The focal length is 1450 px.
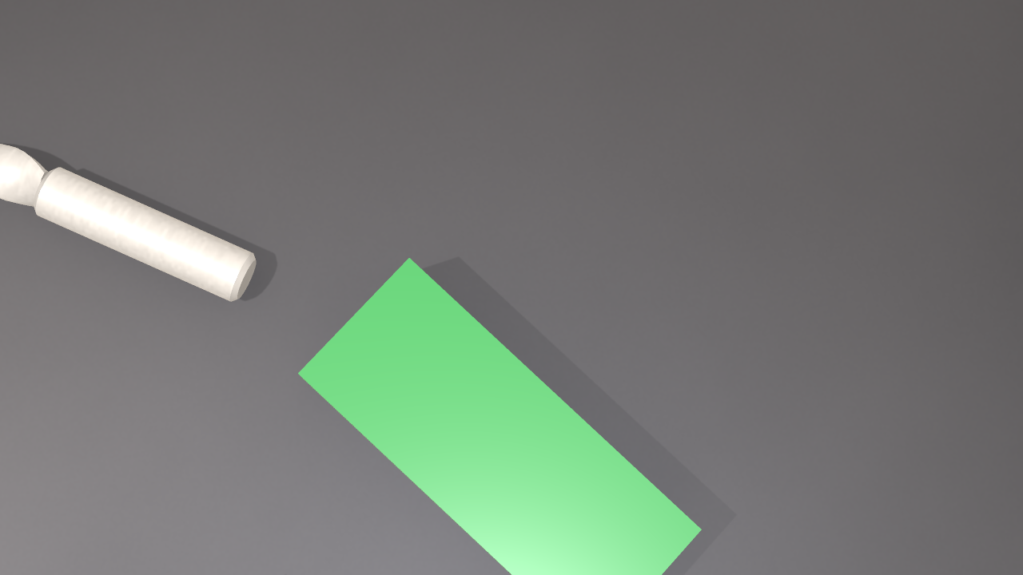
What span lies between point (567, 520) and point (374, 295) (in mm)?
48

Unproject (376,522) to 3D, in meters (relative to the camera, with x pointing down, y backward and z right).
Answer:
(0.040, -0.245, -0.023)

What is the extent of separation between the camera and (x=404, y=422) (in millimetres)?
232

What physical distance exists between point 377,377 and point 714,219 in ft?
0.223

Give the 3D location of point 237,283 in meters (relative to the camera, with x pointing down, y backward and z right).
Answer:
(-0.001, -0.241, -0.046)

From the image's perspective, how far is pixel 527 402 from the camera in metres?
0.234

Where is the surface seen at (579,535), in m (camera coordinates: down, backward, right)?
(0.040, -0.231, 0.011)

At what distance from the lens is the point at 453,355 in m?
0.234

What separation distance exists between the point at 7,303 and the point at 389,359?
68mm

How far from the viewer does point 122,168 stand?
0.251m

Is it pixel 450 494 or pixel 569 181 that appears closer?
pixel 450 494

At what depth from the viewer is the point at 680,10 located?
26.2 centimetres

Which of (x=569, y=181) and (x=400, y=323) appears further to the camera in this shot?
(x=569, y=181)

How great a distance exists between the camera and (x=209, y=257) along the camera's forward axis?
0.241 metres

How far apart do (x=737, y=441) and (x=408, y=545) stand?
0.059 metres

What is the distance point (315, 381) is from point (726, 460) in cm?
7.3

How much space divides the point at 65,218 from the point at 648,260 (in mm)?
100

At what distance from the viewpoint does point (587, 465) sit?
23.3 cm

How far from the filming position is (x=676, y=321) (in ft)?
0.832

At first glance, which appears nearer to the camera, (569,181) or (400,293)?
(400,293)

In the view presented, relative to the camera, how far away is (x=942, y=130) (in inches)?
10.30
